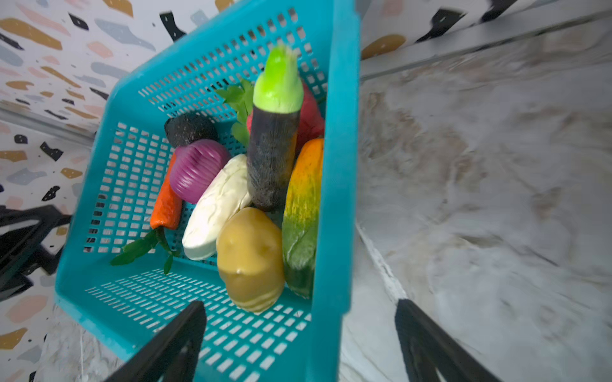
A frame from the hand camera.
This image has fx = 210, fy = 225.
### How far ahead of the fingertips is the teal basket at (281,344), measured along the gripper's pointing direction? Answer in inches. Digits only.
0.9

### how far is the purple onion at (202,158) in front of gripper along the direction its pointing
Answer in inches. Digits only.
6.5

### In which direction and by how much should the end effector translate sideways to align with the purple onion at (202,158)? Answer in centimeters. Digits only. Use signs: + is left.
+10.5

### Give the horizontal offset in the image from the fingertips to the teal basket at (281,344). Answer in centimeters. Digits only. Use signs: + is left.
+1.2

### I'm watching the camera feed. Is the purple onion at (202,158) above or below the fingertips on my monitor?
above

